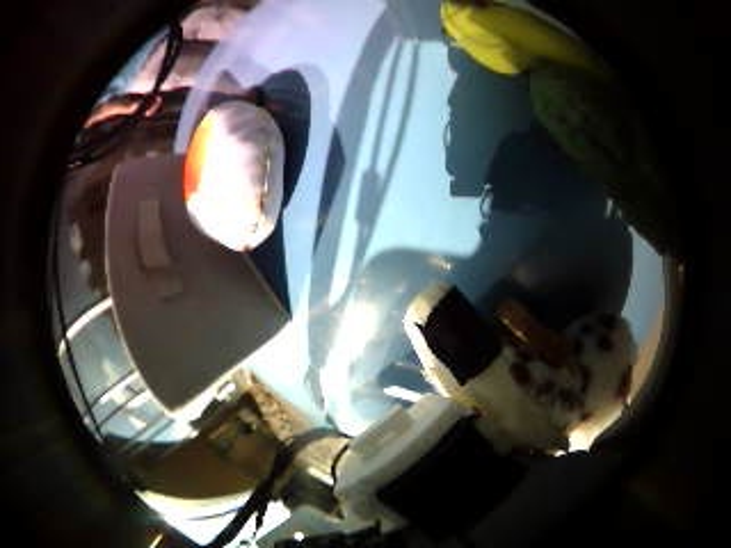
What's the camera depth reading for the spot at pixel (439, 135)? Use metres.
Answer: 0.073
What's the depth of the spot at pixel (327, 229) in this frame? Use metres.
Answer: 0.125
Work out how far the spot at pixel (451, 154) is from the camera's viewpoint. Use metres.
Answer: 0.075
